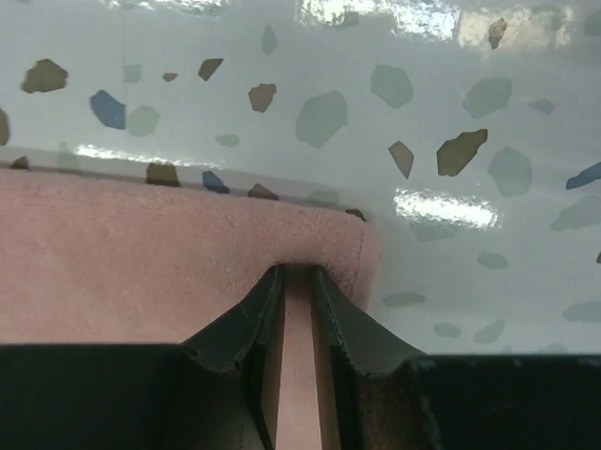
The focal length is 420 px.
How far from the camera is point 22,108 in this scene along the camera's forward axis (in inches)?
6.13

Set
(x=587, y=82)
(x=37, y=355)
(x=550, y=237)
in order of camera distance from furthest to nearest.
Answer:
1. (x=550, y=237)
2. (x=587, y=82)
3. (x=37, y=355)

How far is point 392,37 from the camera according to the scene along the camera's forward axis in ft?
0.437

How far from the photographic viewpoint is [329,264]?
16.1 cm

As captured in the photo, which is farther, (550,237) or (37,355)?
(550,237)

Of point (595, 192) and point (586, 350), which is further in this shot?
point (586, 350)

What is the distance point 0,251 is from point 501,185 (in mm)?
197

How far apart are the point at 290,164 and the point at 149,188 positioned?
55 millimetres

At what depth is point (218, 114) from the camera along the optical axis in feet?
0.489

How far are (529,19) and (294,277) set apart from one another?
0.117 meters

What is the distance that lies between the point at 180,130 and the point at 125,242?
0.048 metres

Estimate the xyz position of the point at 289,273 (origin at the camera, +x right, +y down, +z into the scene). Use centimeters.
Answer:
(-0.4, 1.9, 16.1)

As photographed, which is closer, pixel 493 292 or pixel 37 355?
pixel 37 355

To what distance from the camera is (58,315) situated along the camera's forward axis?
17.7 centimetres

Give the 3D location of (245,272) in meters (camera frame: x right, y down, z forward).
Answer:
(-0.022, 0.019, 0.162)

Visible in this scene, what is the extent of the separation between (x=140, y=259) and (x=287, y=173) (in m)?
0.067

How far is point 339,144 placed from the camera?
0.148 meters

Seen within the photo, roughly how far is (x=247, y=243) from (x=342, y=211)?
0.038 meters

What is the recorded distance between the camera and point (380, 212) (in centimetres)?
15.6

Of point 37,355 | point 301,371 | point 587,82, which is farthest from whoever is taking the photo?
point 301,371

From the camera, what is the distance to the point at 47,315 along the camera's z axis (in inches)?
7.00

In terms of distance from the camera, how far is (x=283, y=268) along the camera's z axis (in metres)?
0.154

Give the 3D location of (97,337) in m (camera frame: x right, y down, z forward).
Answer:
(-0.090, 0.050, 0.181)
